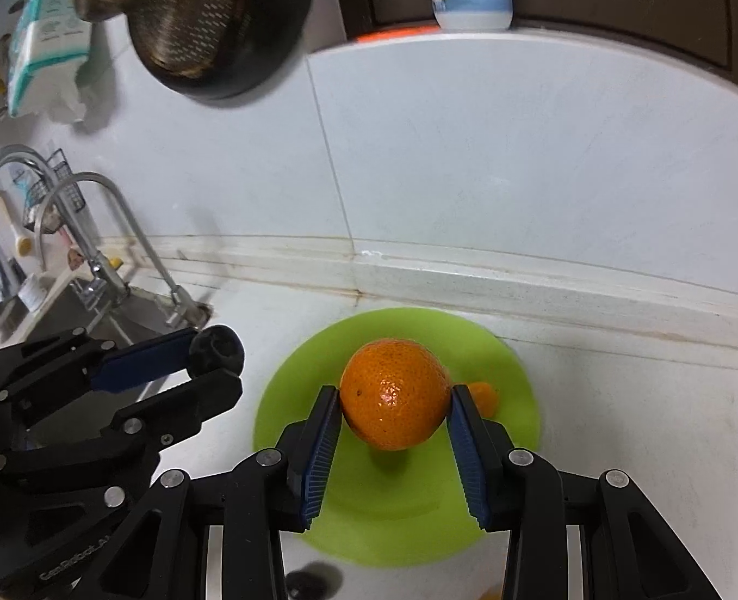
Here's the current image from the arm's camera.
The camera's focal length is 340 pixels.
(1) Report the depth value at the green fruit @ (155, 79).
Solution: I can't find the green fruit in this picture.
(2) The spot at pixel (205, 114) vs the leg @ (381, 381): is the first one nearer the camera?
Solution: I don't see any leg in this image.
